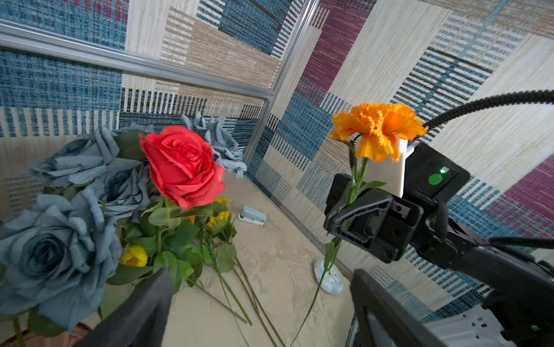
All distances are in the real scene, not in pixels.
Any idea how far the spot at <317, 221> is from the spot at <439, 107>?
Best guess: 562 millimetres.

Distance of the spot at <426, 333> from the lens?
Roughly 62 millimetres.

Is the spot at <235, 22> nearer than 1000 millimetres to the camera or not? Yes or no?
Yes.

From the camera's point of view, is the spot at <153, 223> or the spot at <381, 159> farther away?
The spot at <153, 223>, I'd say.

